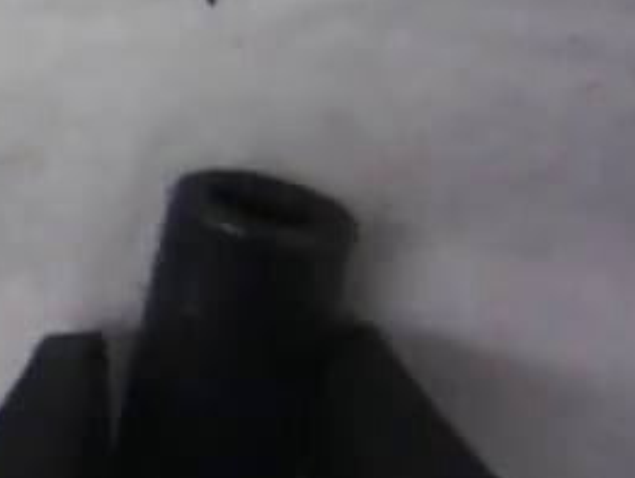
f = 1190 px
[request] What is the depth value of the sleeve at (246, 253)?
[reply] About 10.6 cm.
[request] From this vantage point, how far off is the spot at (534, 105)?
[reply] About 11.7 cm.
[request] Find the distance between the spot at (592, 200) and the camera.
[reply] About 11.9 cm.
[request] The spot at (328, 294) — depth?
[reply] About 11.1 cm.
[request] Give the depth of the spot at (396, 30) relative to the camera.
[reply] About 11.5 cm.
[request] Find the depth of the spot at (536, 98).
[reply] About 11.7 cm.
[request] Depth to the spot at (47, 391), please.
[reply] About 10.3 cm.
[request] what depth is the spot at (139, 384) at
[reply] About 11.3 cm.
